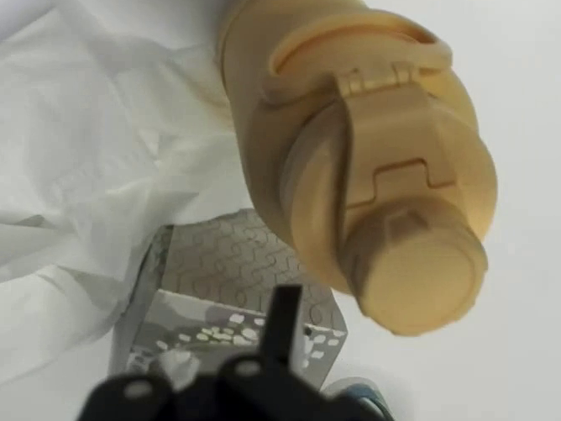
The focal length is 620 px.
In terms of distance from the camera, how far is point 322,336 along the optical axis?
34.5cm

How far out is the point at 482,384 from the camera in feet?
1.89

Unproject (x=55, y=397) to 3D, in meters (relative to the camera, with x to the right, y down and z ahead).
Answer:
(-0.175, 0.147, 0.502)

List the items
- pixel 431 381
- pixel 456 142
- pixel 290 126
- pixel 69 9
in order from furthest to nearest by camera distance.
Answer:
pixel 431 381 > pixel 69 9 > pixel 290 126 > pixel 456 142

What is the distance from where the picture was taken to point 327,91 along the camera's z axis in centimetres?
23.3

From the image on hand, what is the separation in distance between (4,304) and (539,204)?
0.39 metres

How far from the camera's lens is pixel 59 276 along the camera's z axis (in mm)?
394

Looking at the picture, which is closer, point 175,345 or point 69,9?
point 175,345

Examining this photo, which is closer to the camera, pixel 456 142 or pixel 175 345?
pixel 456 142

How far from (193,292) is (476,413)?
396 millimetres

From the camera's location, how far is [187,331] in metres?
0.33

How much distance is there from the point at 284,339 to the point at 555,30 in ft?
1.25

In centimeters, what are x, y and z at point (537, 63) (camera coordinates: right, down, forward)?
(18.4, -10.6, 42.8)

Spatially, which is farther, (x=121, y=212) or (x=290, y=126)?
(x=121, y=212)

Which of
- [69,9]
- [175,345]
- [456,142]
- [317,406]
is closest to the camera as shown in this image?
[317,406]

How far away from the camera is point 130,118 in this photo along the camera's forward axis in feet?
1.18

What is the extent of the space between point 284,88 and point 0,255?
221 millimetres

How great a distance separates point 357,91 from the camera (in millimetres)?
223

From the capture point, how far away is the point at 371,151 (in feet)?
0.68

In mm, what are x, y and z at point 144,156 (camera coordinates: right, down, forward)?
(-77, -31, 367)

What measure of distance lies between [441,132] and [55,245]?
26.6cm

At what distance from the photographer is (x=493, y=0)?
404mm

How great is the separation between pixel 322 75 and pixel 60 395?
1.258 ft
